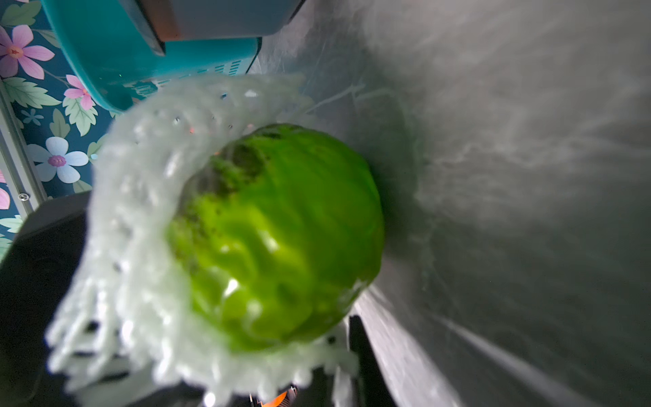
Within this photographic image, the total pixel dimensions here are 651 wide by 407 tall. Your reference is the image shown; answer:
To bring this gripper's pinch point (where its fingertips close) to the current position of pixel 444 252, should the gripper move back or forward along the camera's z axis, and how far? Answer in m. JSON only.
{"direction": "back", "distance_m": 0.026}

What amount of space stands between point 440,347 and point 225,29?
15.1cm

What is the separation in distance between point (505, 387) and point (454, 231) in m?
0.041

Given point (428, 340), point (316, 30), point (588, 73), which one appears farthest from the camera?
point (316, 30)

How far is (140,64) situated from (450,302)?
20.1cm

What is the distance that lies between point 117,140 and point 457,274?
3.93 inches

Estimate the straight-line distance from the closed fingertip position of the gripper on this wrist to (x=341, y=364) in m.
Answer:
0.026

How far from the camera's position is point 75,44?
11.4 cm

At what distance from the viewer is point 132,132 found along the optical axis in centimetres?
6.1

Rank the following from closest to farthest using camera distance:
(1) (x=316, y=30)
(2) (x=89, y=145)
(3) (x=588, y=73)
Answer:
(3) (x=588, y=73)
(1) (x=316, y=30)
(2) (x=89, y=145)

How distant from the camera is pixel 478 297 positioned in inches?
2.45

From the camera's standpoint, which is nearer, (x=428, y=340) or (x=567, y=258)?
(x=567, y=258)

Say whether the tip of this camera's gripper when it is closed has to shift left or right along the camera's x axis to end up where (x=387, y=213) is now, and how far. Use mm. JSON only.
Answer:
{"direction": "right", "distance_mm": 19}

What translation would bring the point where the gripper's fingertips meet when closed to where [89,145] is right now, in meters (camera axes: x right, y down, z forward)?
(-0.539, -0.158, 0.400)

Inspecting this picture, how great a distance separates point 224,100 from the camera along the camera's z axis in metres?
0.075

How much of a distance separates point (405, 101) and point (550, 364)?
0.228 feet

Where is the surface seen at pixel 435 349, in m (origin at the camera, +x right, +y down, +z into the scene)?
(0.036, 0.051, 0.082)

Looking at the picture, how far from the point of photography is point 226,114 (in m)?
0.074

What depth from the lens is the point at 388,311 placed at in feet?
0.345

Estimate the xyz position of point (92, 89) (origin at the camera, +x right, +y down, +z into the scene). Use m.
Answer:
(-0.134, -0.056, 0.125)

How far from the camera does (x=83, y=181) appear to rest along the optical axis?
49.7cm

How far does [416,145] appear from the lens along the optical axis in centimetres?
6.9

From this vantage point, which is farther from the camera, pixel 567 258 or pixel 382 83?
pixel 382 83

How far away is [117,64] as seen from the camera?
131mm

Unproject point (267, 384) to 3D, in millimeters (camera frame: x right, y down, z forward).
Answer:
(-19, 48, 63)

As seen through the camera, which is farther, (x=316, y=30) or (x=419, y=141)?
(x=316, y=30)

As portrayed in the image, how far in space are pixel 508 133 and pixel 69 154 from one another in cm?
74.5
